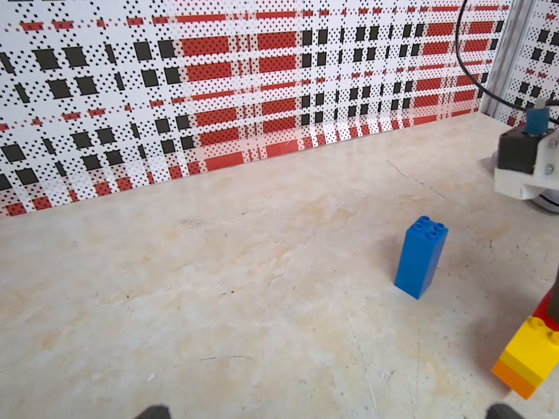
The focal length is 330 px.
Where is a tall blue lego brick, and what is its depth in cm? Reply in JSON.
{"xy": [425, 239], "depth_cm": 32.1}
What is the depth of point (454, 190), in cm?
53.0
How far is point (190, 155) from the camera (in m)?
0.567
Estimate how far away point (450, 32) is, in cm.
69.1
